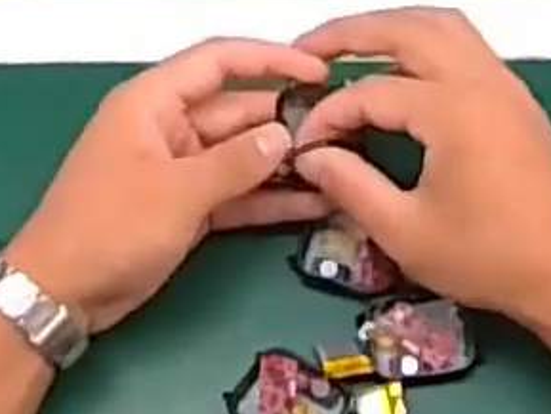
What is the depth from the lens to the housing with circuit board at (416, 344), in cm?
50.9
